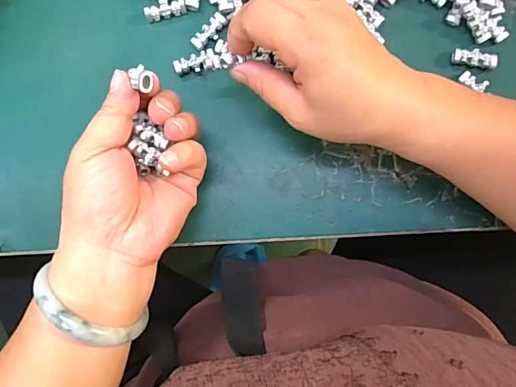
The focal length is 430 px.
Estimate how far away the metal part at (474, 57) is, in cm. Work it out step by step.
Opposite edges: (451, 54), (498, 61)
Real size ≈ 3.4 cm
Size in pixels = √((498 − 451)² + (61 − 54)²) = 48 px
Depth = focal length × real size / size in pixels = 430 × 3.4 / 48 = 30.5 cm
